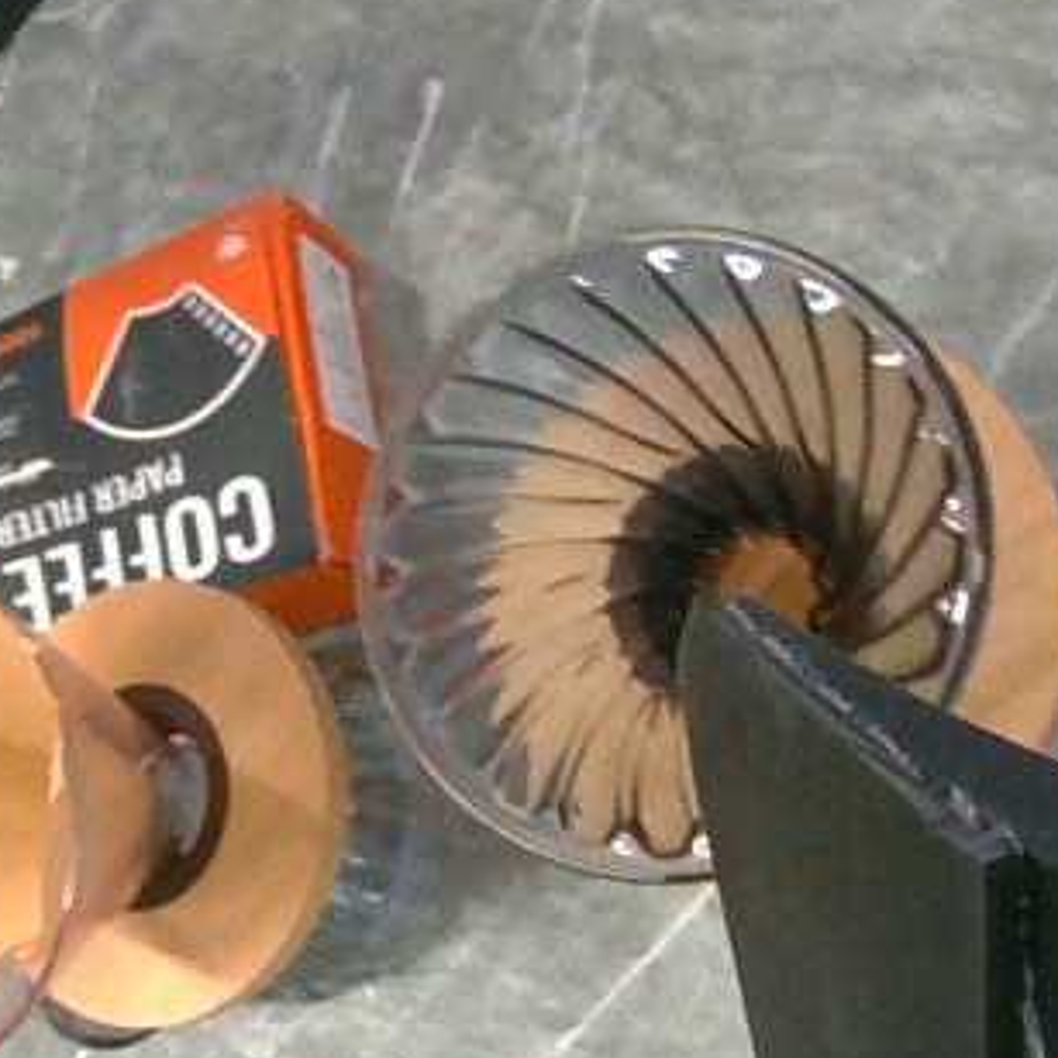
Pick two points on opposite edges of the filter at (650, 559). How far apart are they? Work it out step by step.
Physical size ≈ 13.2 cm
Opposite edges: (378, 668), (1008, 417)
Size in pixels = √((1008 − 378)² + (668 − 417)²) = 678 px
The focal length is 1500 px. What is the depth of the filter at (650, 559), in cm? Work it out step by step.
Depth = focal length × physical size ÷ size in pixels = 1500 × 13.2 ÷ 678 = 29.2 cm
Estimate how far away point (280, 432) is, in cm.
47.7
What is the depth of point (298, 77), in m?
0.585
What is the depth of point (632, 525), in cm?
31.2
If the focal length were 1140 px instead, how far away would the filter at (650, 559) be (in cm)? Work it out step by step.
Depth = focal length × physical size ÷ size in pixels = 1140 × 13.2 ÷ 678 = 22.2 cm
